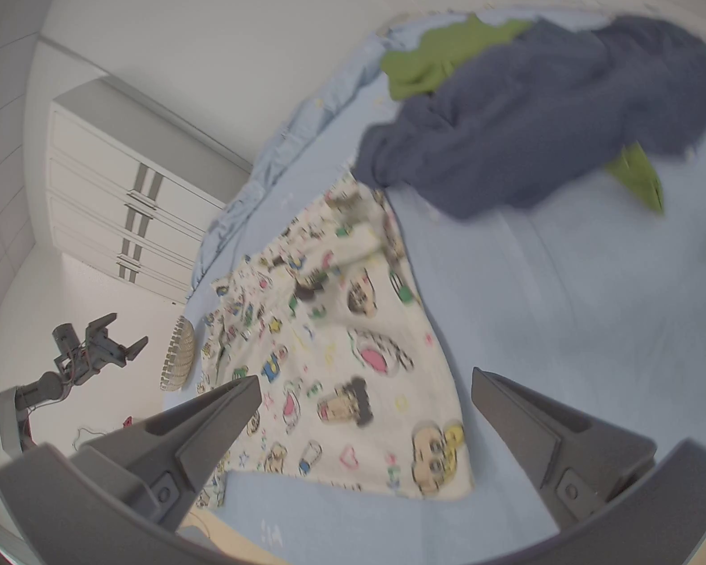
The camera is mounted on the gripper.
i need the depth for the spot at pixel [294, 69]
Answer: 1134 mm
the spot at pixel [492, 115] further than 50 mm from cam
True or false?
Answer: true
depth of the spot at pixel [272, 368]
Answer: 298 mm
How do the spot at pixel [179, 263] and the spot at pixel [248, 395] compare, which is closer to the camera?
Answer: the spot at pixel [248, 395]
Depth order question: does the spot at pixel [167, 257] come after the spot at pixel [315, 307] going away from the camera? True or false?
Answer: true
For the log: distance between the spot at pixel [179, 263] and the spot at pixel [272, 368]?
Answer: 2033 mm
